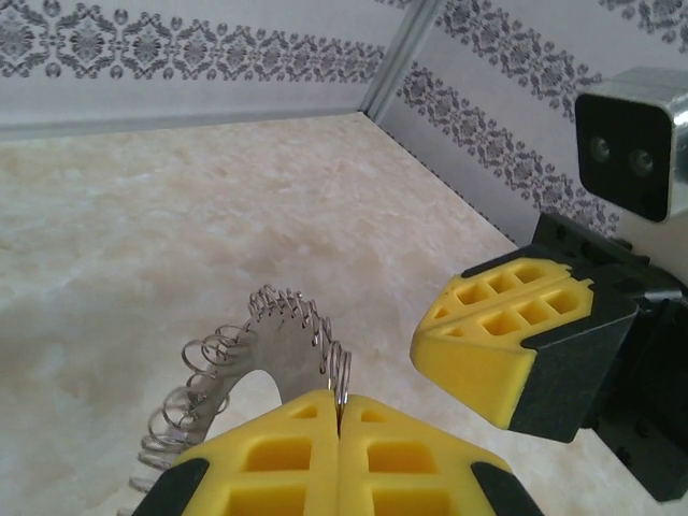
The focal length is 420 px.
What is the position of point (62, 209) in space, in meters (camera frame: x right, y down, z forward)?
(-0.225, -0.043, 0.344)

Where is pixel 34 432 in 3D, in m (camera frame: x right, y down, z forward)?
(-0.169, 0.096, 0.234)

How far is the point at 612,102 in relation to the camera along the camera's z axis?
137mm

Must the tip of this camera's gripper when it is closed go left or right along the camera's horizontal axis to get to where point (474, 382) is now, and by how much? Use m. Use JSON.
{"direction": "right", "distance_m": 0.045}

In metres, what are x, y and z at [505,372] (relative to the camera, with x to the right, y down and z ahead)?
(0.054, 0.035, 0.134)

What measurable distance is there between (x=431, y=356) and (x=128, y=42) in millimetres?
451

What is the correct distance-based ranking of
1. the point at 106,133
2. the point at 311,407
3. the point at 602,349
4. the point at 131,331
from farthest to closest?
the point at 106,133 → the point at 131,331 → the point at 602,349 → the point at 311,407

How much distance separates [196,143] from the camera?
484 millimetres

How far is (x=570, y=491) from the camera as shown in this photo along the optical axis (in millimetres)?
366

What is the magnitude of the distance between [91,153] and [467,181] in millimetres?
589

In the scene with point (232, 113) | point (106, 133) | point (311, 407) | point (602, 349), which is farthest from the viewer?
point (232, 113)

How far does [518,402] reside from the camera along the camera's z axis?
139 millimetres

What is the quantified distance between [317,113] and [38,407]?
0.614 metres

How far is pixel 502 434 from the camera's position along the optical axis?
1.242ft

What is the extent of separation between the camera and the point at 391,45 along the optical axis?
0.740m

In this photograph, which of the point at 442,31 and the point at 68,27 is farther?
the point at 442,31

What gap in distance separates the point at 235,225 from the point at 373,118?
19.70 inches

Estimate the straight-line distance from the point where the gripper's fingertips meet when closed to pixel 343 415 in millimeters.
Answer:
15

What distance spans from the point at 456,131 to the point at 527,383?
2.238ft

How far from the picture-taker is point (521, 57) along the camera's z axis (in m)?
0.648

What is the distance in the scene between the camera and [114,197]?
0.377 m

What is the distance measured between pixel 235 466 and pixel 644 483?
0.156 metres

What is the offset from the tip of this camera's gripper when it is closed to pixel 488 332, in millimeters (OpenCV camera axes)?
(53, -9, 56)

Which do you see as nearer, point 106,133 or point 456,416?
point 456,416

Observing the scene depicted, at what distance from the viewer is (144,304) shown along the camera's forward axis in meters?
0.317

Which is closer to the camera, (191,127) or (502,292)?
(502,292)

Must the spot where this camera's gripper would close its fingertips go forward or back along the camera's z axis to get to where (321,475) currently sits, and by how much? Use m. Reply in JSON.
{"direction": "back", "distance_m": 0.033}
